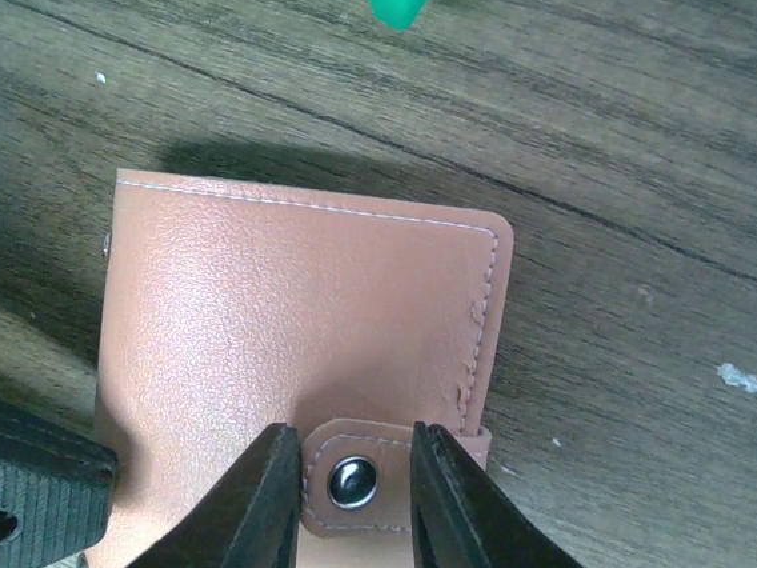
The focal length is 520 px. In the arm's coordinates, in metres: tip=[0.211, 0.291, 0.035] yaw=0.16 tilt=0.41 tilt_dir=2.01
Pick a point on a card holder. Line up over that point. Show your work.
Card holder: at (337, 316)
Going straight down, the gripper lands at: (356, 457)
Gap right in the image ≈ -0.003 m
Gap up in the image ≈ 0.026 m
Image right, in the arm's axes = (cos(yaw), sin(yaw)) = (cos(0.16), sin(0.16)) = (0.987, 0.159)
Image up, in the arm's axes = (-sin(yaw), cos(yaw)) = (-0.159, 0.987)
Move = gap right * image right + gap up * image up = -0.003 * (0.987, 0.159) + 0.026 * (-0.159, 0.987) = (-0.007, 0.025) m
Target = tip + move = (0.211, 0.291) + (-0.007, 0.025) = (0.204, 0.316) m
Length of the move = sqrt((-0.007)^2 + 0.025^2) = 0.026 m
Lined up before moving (within 0.02 m)? 0.026 >= 0.02, so no
